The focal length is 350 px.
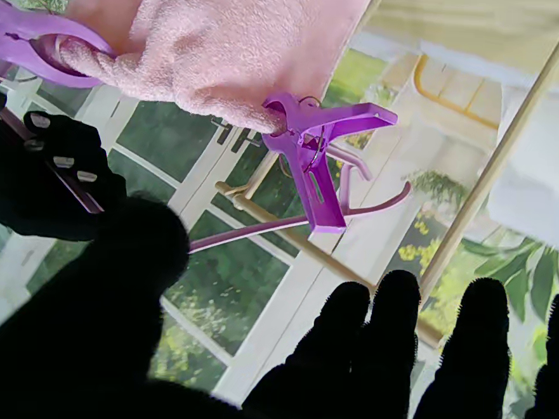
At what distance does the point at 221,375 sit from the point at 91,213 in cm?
39.3

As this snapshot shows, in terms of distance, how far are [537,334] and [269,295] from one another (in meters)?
0.41

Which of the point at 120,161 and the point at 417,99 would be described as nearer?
the point at 417,99

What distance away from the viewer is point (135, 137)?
777 mm

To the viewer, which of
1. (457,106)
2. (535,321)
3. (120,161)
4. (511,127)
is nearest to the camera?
(511,127)

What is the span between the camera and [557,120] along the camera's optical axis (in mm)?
472

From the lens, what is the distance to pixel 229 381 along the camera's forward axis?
1.803 feet

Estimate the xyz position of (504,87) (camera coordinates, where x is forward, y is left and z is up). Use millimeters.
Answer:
(523, -367, 200)

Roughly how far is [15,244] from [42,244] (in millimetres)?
77

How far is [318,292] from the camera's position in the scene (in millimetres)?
531

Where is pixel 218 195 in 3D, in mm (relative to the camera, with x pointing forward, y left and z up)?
(667, 109, 26)

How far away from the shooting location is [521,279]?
474 mm

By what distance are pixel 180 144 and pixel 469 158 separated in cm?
54.1

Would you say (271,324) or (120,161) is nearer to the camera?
(271,324)

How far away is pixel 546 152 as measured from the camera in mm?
475

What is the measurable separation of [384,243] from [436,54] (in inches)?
13.05

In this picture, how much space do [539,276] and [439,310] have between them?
0.16m

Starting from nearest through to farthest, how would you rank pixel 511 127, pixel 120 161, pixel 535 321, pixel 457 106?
pixel 511 127, pixel 535 321, pixel 457 106, pixel 120 161

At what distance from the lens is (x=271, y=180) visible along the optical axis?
0.62m

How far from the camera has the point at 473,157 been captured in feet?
1.70

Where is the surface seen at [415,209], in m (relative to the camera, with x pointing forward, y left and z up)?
(0.525, -0.215, 0.000)

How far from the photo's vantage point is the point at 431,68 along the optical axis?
1.890 feet
